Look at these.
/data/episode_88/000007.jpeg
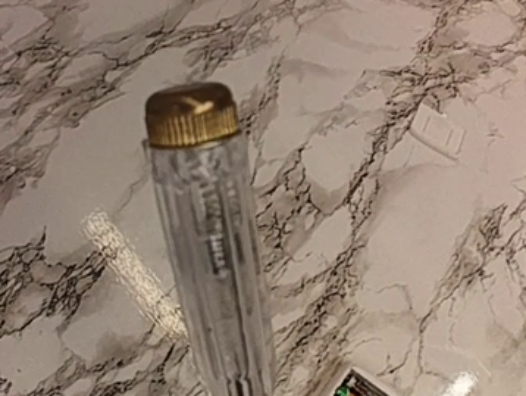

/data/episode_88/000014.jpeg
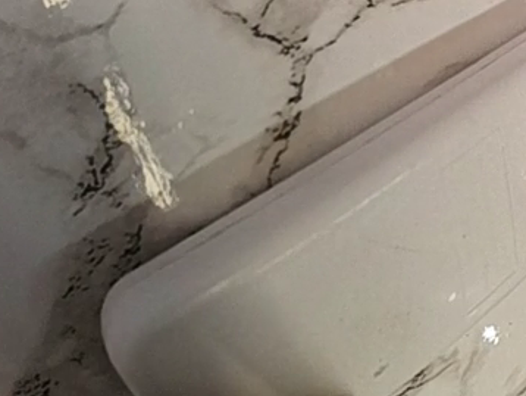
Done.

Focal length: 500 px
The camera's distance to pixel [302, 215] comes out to 3.1 inches.
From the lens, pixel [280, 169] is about 3.7 inches away.
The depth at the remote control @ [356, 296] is 3.4 inches.
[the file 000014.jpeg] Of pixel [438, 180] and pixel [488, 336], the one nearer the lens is pixel [438, 180].
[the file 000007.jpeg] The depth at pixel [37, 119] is 13.7 inches.
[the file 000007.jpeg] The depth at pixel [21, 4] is 14.9 inches.
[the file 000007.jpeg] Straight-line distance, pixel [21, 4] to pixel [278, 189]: 10.9 inches.
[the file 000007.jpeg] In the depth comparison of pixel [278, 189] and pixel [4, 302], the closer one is pixel [4, 302].
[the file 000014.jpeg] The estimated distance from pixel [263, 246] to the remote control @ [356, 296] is 0.8 inches.
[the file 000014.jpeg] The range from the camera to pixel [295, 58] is 3.5 inches.
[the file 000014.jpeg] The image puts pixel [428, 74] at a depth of 4.0 inches.
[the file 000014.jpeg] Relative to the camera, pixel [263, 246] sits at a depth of 3.0 inches.
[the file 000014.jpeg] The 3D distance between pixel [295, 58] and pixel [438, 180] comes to 1.4 inches.
